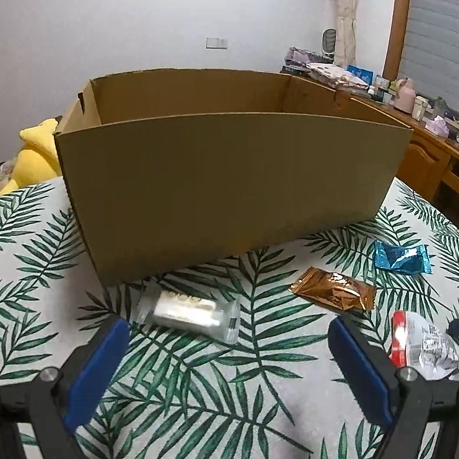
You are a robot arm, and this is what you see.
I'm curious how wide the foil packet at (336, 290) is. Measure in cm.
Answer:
2.7 centimeters
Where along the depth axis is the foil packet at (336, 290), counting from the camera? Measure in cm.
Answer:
18.9 centimeters
